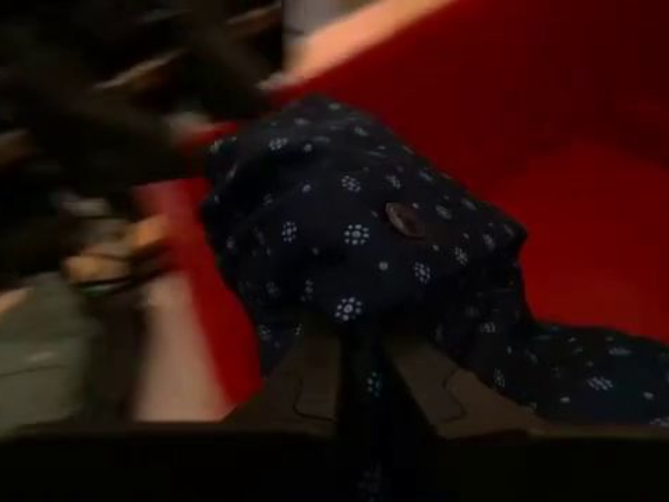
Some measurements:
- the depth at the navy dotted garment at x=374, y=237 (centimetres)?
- ~11.9 cm
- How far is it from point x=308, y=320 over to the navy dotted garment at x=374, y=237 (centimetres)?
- ~3.1 cm
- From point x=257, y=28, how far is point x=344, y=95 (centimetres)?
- ~10.4 cm
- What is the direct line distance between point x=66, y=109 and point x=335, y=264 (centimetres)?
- ~13.2 cm
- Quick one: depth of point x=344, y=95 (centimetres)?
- ~33.4 cm
